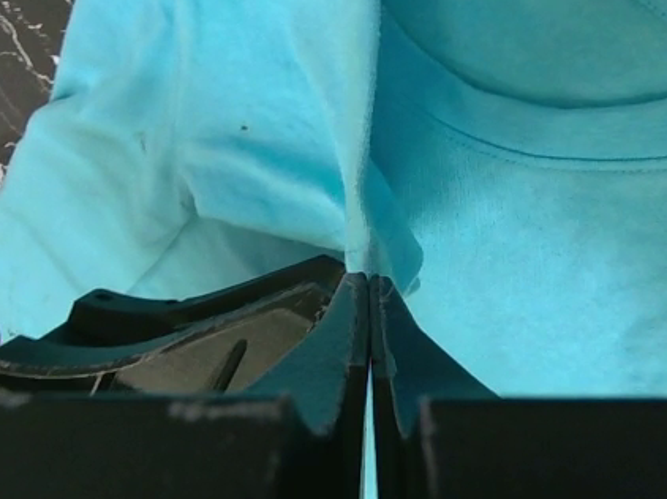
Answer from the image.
The surface at (503, 193) has a depth from the camera of 19.8 cm.
The surface at (87, 321) has a depth from the camera of 27.4 cm.
The surface at (661, 206) has a depth from the camera of 17.0 cm.
The surface at (5, 262) has a depth from the camera of 49.6 cm.
The surface at (425, 172) has a depth from the camera of 21.3 cm.
